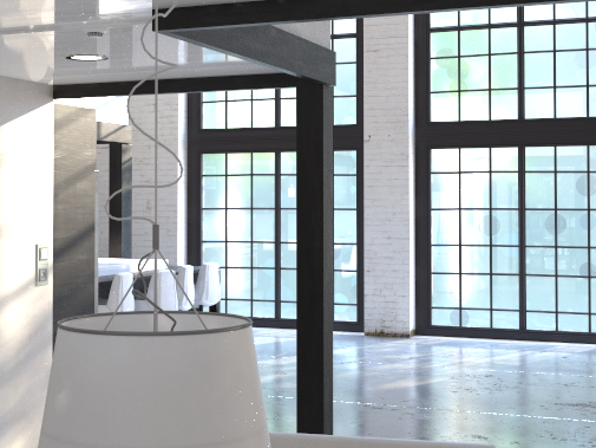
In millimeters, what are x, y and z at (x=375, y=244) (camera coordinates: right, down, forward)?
(913, 232, 12378)

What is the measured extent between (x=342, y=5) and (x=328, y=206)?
222 cm

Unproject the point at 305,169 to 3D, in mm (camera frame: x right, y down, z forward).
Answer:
(38, -300, 5769)

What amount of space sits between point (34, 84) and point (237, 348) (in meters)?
4.98

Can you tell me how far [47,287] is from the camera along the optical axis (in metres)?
6.48

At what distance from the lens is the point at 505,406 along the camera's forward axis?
26.7 feet

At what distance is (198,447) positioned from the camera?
1609 mm

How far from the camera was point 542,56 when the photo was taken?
11963mm

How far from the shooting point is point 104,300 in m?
9.45

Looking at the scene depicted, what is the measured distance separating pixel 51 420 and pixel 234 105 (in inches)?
466

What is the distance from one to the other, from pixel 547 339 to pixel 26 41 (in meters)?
8.52

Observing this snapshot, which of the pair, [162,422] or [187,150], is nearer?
[162,422]

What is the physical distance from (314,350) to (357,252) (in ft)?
23.0

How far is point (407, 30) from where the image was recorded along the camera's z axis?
12187 millimetres

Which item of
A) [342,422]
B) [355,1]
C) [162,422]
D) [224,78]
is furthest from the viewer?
[342,422]

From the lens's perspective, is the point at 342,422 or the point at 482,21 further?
the point at 482,21

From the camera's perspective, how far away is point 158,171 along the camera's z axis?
13.4 m

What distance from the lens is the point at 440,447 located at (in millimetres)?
3337

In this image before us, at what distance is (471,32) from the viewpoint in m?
12.2

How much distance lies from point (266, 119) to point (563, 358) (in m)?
4.79

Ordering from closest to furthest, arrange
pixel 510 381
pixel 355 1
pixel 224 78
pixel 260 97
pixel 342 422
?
pixel 355 1 < pixel 224 78 < pixel 342 422 < pixel 510 381 < pixel 260 97

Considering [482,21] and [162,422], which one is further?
[482,21]

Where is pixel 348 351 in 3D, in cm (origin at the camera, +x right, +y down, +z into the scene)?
(53, 133, 1106)
